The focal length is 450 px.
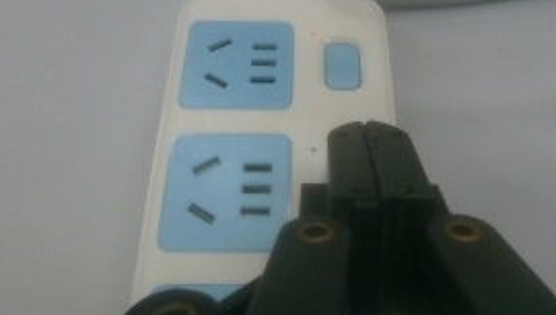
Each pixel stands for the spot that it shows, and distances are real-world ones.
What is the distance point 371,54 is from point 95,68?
10.7 cm

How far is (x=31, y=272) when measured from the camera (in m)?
0.149

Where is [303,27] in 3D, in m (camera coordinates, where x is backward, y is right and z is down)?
(-0.147, 0.009, -0.043)

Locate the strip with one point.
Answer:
(351, 114)

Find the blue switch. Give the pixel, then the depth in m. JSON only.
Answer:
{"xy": [342, 66], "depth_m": 0.141}

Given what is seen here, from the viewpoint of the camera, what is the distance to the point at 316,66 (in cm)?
14.1

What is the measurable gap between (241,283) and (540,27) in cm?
16.3

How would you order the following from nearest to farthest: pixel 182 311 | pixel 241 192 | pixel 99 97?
pixel 182 311, pixel 241 192, pixel 99 97

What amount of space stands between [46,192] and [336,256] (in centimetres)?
12.7

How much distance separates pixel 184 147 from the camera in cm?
13.1

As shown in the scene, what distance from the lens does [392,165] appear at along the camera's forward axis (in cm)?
8.4

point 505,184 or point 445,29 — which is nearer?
point 505,184

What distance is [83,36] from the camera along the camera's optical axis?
0.607ft

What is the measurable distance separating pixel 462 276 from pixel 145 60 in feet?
0.499

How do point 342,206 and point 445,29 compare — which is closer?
point 342,206

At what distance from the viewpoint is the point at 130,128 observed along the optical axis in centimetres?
16.8

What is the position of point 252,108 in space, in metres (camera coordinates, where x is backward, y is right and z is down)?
(-0.135, -0.007, -0.015)

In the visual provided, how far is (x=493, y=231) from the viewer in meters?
0.069

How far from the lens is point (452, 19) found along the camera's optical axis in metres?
0.182
